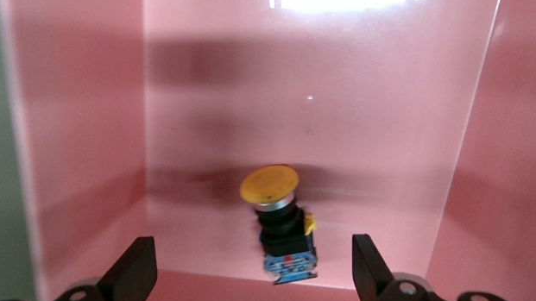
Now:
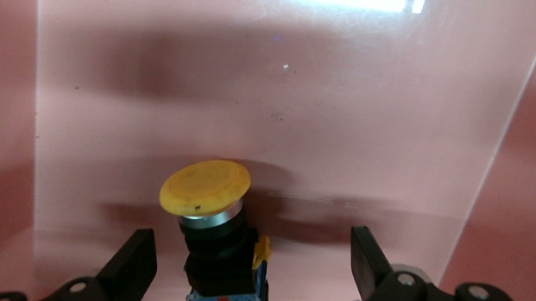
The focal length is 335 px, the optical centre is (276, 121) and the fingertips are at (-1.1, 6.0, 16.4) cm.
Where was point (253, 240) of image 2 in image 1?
[304, 217]
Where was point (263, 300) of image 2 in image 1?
[315, 256]
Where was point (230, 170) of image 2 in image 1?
[284, 172]
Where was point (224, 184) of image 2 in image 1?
[282, 181]
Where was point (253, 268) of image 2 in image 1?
[305, 234]
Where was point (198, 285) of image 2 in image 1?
[269, 250]
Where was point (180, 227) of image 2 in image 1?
[255, 211]
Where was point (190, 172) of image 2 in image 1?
[258, 175]
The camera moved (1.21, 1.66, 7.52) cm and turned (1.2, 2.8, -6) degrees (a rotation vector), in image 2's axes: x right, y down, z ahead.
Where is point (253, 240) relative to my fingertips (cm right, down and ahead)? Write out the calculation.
Same point in image 1: (304, 217)
Lens distortion: small
With the camera's turn undone = (304, 217) rotated by (-1.2, -2.8, 6) degrees = (277, 226)
Disparity in x = 277 - 253 = 24 px
Pixels from centre = 277 - 276 = 1 px
Depth = (focal length × move right - pixels from centre × move ahead) / disparity = (335 × 1.21 - 1 × 7.52) / 24 = (405.35 - 7.52) / 24 = 397.83 / 24 = 16.6 cm
Right of the camera = (x - centre x) × depth / focal length = (253 - 276) × 16.6 / 335 = -1.1 cm
Down from the camera = (y - centre y) × depth / focal length = (240 - 121) × 16.6 / 335 = 5.9 cm
Offset = (right, down, depth) - fingertips = (-1.1, 5.9, 16.6) - (-1.1, 6.0, 16.4) = (0.0, -0.1, 0.2) cm
Would closing now pinch that exact spot? yes
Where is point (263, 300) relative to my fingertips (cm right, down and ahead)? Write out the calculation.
Same point in image 1: (315, 256)
Lens distortion: small
With the camera's turn undone = (315, 256) rotated by (-1.2, -2.8, 6) degrees = (284, 266)
Disparity in y = 266 - 300 = -34 px
Pixels from centre = 266 - 121 = 145 px
Depth = (focal length × move down - pixels from centre × move ahead) / disparity = (335 × 1.66 - 145 × 7.52) / (-34) = (556.1 - 1090.4) / (-34) = -534.3 / (-34) = 15.7 cm
Right of the camera = (x - centre x) × depth / focal length = (263 - 276) × 15.7 / 335 = -0.6 cm
Down from the camera = (y - centre y) × depth / focal length = (300 - 121) × 15.7 / 335 = 8.4 cm
Offset = (right, down, depth) - fingertips = (-0.6, 8.4, 15.7) - (-1.1, 6.0, 16.4) = (0.5, 2.4, -0.7) cm
Would closing now pinch that exact spot? no
